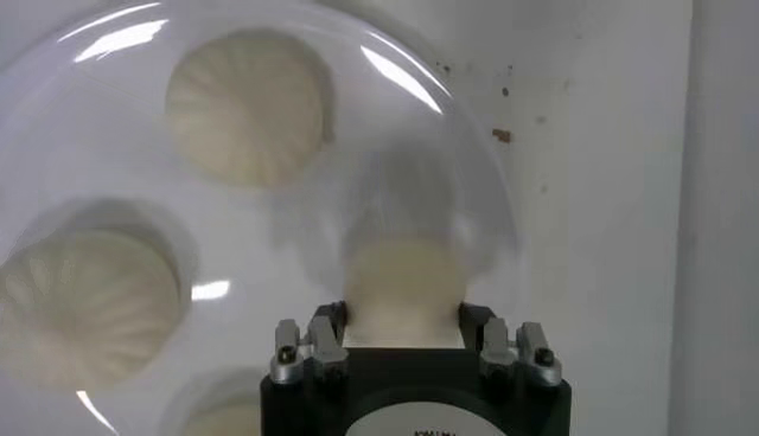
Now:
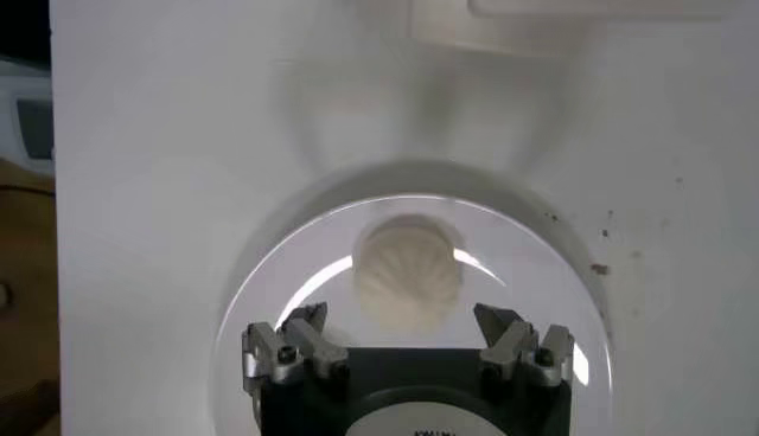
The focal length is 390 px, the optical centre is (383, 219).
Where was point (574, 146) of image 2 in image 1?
out of view
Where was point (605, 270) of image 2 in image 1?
[507, 137]
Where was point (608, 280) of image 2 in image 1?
[512, 148]
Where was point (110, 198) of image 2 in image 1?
out of view
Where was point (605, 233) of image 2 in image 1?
[505, 93]
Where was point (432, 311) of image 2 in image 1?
[293, 179]
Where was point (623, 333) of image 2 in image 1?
[531, 215]
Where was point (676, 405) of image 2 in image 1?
[592, 303]
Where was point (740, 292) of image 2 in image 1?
[645, 167]
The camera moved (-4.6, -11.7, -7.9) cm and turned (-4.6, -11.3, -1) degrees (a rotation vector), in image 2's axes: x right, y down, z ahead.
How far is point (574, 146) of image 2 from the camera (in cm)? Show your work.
In image 1: out of view, so can't triangulate
Depth by eye ≈ 30.9 cm
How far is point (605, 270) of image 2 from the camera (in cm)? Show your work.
In image 1: (507, 137)
Lens distortion: small
With the camera's turn undone = (507, 137) rotated by (4.6, 11.3, 1) degrees = (604, 98)
Parallax in y = 98 - 270 = -172 px
Pixels from centre = 98 - 219 = -121 px
Depth = (focal length × move down - pixels from centre × move ahead) / parallax = (390 × (-11.7) - (-121) × (-7.9)) / (-172) = (-4563 - 955.9) / (-172) = -5518.9 / (-172) = 32.1 cm
